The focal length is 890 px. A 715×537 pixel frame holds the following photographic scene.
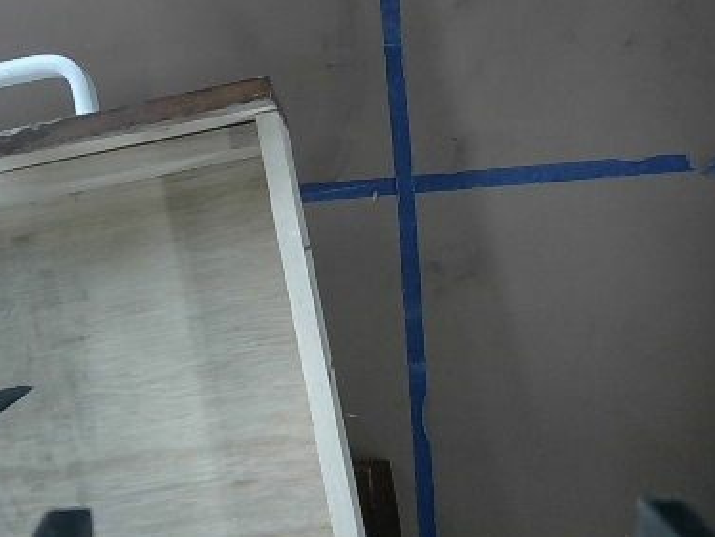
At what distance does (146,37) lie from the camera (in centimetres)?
46.8

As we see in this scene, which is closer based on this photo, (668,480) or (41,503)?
(41,503)

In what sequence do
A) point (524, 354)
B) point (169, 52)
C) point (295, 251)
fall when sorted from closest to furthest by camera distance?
1. point (295, 251)
2. point (169, 52)
3. point (524, 354)

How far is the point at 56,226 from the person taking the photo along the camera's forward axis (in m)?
0.389

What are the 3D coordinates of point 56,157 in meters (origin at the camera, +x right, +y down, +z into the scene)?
(-0.119, -0.044, 0.343)

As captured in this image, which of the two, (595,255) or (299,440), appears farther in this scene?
(595,255)

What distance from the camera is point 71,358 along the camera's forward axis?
39.0 cm

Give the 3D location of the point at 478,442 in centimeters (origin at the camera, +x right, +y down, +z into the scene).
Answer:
(6.8, 9.7, 51.6)

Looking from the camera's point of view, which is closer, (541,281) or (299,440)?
(299,440)

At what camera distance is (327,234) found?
49.1 centimetres

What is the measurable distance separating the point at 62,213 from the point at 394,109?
0.187 metres

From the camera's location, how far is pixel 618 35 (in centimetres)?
47.3

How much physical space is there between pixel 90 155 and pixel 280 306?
0.105 metres

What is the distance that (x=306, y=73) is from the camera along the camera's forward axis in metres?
0.474

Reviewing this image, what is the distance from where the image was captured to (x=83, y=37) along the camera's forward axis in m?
0.468

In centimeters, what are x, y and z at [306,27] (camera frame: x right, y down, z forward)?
(-2.7, -12.9, 46.9)

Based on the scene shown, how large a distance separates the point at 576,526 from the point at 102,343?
0.968ft

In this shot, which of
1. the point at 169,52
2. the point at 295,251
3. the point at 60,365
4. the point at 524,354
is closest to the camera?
the point at 295,251

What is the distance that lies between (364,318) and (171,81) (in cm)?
16.9

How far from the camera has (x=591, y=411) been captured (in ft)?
1.684

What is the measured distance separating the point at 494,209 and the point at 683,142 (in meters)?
0.106

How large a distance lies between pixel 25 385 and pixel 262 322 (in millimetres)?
109

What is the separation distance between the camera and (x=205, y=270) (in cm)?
39.0
